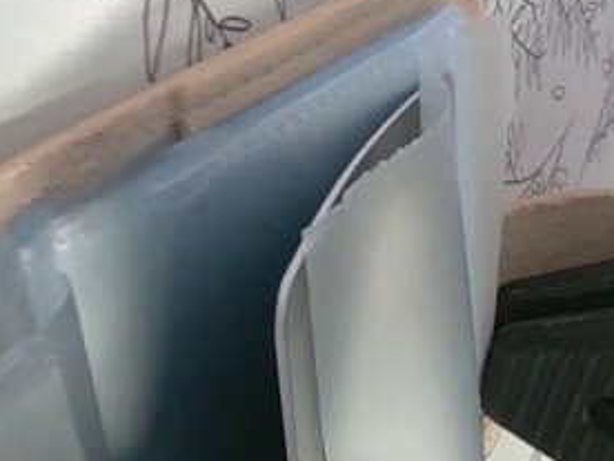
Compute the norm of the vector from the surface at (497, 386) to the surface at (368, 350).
Approximately 39 millimeters
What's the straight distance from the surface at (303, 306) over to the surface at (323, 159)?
Approximately 16 millimeters
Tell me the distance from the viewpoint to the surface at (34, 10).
Approximately 69 millimeters
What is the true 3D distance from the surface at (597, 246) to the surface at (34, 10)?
Approximately 109 millimeters
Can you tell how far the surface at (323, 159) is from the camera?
Approximately 97 millimeters
